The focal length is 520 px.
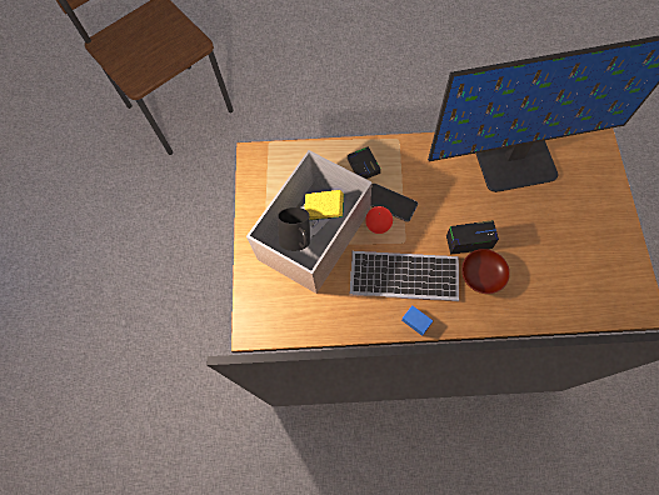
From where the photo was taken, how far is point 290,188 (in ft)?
4.714

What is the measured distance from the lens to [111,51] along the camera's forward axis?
2314mm

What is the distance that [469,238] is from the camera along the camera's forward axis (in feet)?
4.666

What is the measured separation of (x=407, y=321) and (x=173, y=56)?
1.630m

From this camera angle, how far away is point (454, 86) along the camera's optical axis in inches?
46.30

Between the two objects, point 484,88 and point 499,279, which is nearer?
point 484,88

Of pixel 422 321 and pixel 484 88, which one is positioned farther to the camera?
pixel 422 321

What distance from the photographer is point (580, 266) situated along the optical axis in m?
1.451

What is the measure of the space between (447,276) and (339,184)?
1.316 ft

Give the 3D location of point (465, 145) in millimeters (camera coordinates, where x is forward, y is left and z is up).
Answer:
(1423, -374, 279)

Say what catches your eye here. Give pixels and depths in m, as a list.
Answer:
- monitor (548, 104): 1.312 m
- block (417, 320): 1.381 m
- keyboard (404, 276): 1.444 m
- sponge (325, 205): 1.410 m

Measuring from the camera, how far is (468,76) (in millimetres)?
1152

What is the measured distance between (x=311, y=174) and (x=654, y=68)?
35.98 inches

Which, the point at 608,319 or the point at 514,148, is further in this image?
the point at 514,148

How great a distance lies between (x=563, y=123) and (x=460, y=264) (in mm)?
473

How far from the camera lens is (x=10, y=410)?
7.227ft

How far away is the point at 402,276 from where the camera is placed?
1445 mm

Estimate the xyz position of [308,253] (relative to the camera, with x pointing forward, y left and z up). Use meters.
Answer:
(1.497, 0.061, -0.016)
